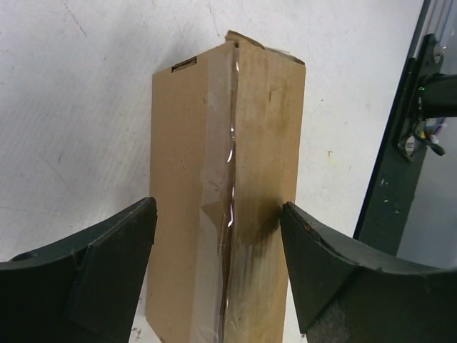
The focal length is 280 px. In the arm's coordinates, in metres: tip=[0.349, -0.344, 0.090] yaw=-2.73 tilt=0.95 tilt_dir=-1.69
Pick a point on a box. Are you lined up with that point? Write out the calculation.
Box: pixel (227, 105)
Going straight down, the gripper lands at: (217, 207)
Gap right in the picture ≈ -0.003 m
Gap up in the picture ≈ 0.050 m
Picture right, in the arm's axes = (cos(yaw), sin(yaw)) = (cos(-2.73), sin(-2.73)) = (-0.916, -0.400)
Picture up, in the arm's axes = (-sin(yaw), cos(yaw)) = (0.400, -0.916)
Move = gap right * picture right + gap up * picture up = -0.003 * (-0.916, -0.400) + 0.050 * (0.400, -0.916) = (0.023, -0.045) m
New position = tip + move = (0.349, -0.344) + (0.023, -0.045) = (0.372, -0.389) m
Length of the move = sqrt(0.023^2 + (-0.045)^2) = 0.051 m
Lined up (within 0.02 m)? 0.051 >= 0.02, so no
